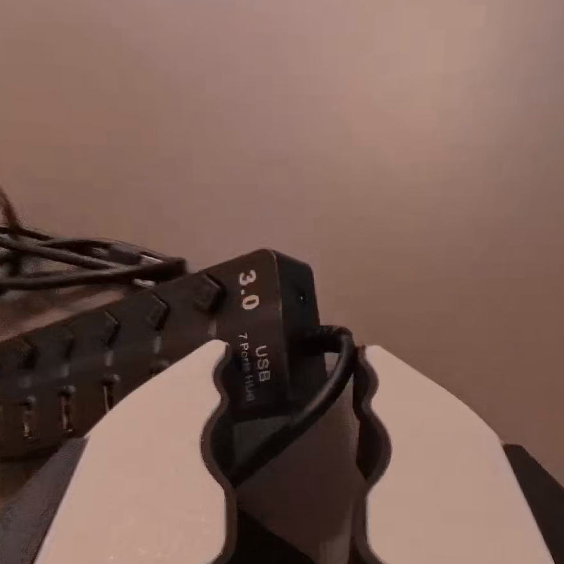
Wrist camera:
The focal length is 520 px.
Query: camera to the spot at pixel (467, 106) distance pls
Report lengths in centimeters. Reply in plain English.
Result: The spot at pixel (467, 106) appears at a camera distance of 20.4 cm.
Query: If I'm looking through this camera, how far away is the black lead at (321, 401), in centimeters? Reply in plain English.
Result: The camera is separated from the black lead at (321, 401) by 13.2 cm.
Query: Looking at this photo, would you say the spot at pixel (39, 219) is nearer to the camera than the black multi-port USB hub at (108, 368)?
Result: no
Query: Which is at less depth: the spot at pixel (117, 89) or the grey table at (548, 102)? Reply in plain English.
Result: Checking the spot at pixel (117, 89) against the grey table at (548, 102), the one with less depth is the grey table at (548, 102).
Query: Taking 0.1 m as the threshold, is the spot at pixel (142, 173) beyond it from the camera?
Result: yes
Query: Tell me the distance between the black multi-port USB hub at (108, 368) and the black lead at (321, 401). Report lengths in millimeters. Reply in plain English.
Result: The segment joining the black multi-port USB hub at (108, 368) and the black lead at (321, 401) has a length of 78 mm.
